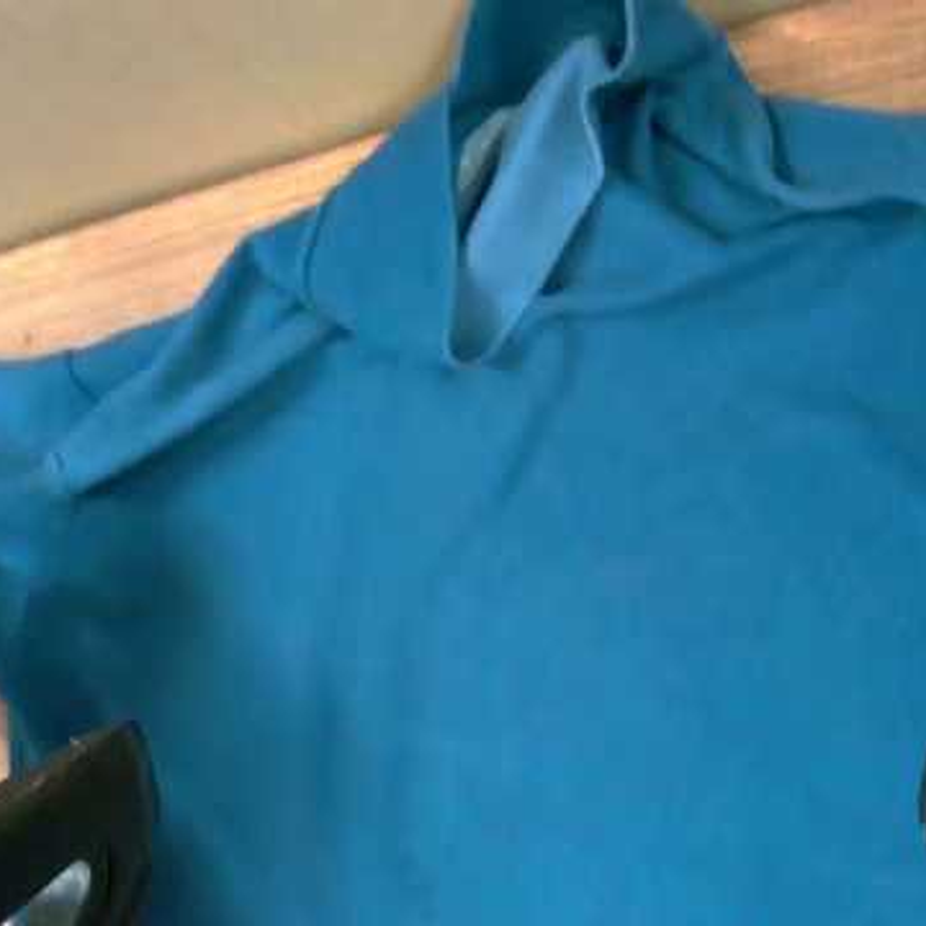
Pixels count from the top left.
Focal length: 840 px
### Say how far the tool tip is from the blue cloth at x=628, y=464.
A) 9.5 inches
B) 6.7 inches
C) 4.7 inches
A) 9.5 inches

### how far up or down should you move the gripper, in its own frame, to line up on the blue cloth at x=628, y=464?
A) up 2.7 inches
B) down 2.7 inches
B) down 2.7 inches

